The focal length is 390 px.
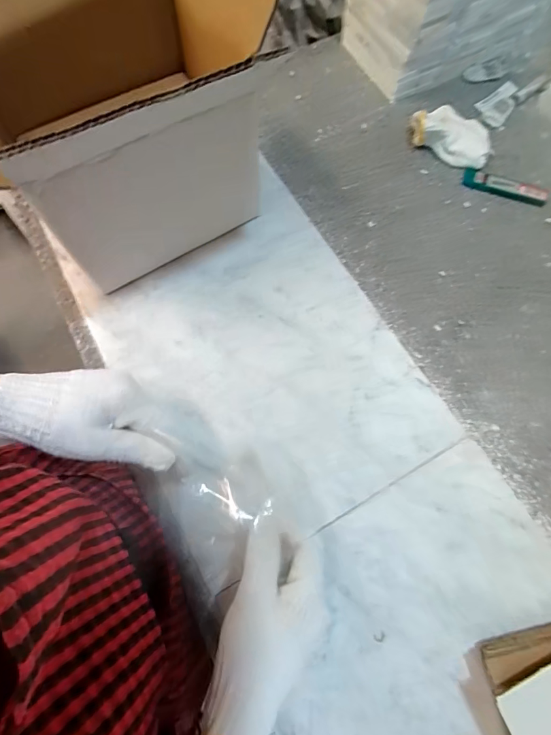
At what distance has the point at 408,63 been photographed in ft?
1.803

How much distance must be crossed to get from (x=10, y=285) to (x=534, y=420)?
1887 mm

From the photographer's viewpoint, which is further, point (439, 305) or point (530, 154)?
point (530, 154)

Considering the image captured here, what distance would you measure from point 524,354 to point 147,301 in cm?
45.0

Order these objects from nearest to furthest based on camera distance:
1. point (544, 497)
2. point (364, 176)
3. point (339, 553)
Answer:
point (339, 553), point (544, 497), point (364, 176)

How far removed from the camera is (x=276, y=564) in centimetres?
29.0

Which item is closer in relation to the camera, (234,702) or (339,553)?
(234,702)

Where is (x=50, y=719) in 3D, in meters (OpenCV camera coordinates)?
(-0.099, 0.155, 0.171)

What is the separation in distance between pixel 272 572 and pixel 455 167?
1.879ft

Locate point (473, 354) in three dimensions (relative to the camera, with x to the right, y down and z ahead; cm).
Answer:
(23.2, -1.5, 45.7)

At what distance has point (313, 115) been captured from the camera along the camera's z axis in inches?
22.48

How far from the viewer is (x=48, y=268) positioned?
1.609 ft

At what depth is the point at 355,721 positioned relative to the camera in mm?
328

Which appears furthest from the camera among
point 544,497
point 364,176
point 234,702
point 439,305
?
point 364,176

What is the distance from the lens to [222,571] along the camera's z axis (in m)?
0.368

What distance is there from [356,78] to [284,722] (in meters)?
0.806

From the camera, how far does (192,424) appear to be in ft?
1.346

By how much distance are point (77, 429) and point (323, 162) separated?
1.568ft

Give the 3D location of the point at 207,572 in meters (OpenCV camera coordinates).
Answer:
(-0.064, 0.194, 0.367)

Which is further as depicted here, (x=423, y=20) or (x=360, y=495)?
(x=423, y=20)

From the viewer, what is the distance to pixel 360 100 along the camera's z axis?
58.5cm

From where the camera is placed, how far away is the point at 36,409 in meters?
0.276

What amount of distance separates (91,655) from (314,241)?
45.3cm
